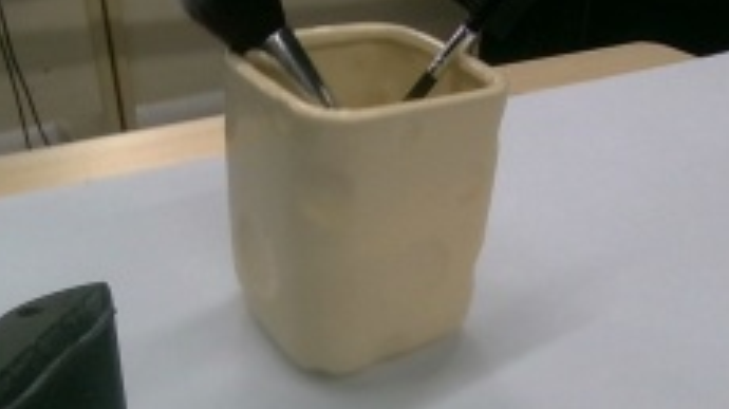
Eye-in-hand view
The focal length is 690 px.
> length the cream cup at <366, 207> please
My estimate is 13.4 centimetres.
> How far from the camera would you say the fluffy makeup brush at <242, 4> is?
Approximately 22.2 centimetres.
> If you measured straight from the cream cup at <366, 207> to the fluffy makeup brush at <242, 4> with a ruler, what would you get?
About 7.8 centimetres apart.
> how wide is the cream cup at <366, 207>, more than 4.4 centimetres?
yes
